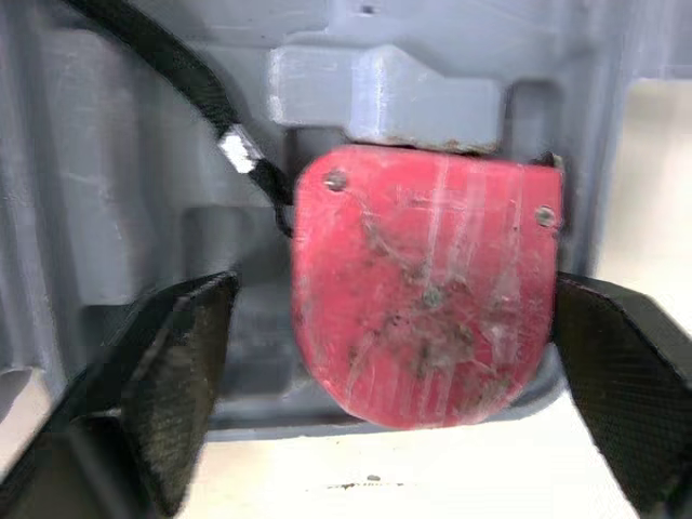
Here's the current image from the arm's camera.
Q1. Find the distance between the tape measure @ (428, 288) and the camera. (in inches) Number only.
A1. 3.3

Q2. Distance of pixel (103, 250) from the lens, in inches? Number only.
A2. 3.2

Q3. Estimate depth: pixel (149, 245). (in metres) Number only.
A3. 0.086

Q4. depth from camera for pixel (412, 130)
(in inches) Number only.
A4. 3.3

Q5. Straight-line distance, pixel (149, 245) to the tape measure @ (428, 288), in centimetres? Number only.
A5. 5.7

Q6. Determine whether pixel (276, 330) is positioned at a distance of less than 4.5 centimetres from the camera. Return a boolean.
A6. false

